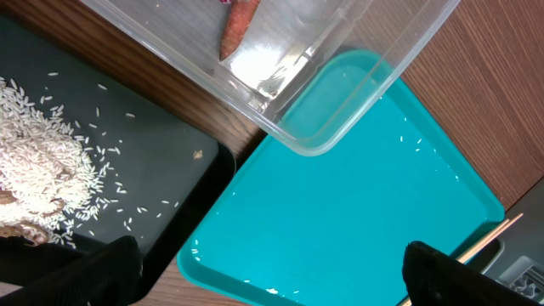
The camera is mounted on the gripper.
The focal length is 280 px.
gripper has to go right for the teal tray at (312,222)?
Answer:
Yes
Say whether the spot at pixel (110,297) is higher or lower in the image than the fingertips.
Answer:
Lower
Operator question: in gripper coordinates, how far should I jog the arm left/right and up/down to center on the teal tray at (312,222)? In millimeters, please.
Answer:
right: 47 and down: 147
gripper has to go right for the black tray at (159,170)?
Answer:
No
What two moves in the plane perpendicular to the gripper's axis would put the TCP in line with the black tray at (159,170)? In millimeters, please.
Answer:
left: 104 and down: 52
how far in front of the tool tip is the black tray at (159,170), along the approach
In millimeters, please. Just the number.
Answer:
149
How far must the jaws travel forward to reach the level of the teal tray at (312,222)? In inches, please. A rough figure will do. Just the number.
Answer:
7
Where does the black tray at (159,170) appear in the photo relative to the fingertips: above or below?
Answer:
Above
